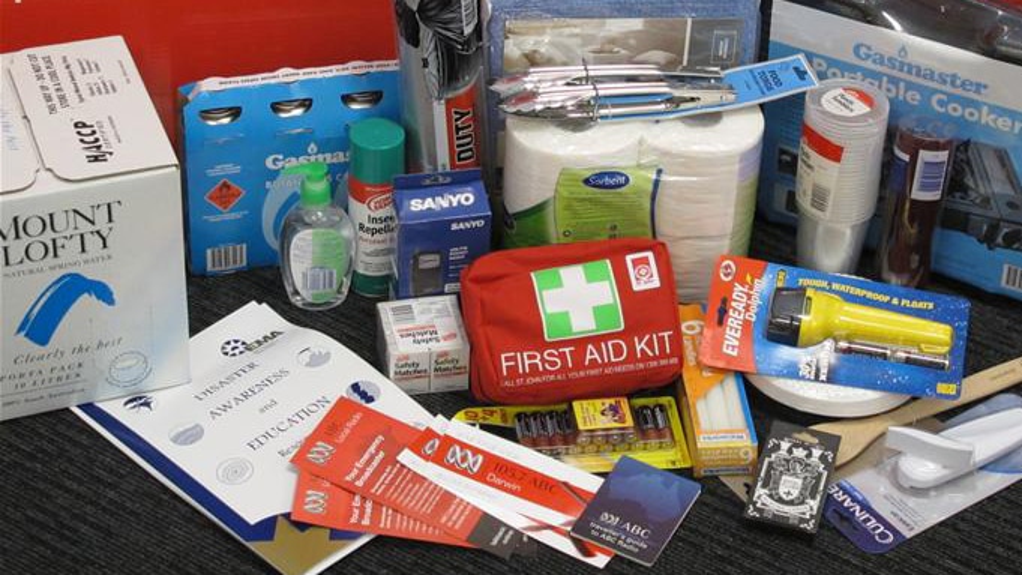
### Determine the length of the eveready torch package at pixel x=835, y=331. Measure in metres. A rough figure will do. Use a full sentence.
The estimate for the length of the eveready torch package at pixel x=835, y=331 is 0.2 m.

### How far off is the red and white brochure at pixel x=390, y=482 from whoever took this picture in metres? A rough figure will do. Use a full sentence.
The camera sees the red and white brochure at pixel x=390, y=482 at a depth of 1.9 m.

### Judging from the image, how far is the eveready torch package at pixel x=835, y=331 from the metal tongs at pixel x=611, y=92 in metres? A rough figure will do. Use a full sentence.
The eveready torch package at pixel x=835, y=331 and the metal tongs at pixel x=611, y=92 are 0.3 m apart.

### What's the camera depth reading for the eveready torch package at pixel x=835, y=331 in metres? A rough figure will do. Use a full sentence.
The camera sees the eveready torch package at pixel x=835, y=331 at a depth of 1.9 m.

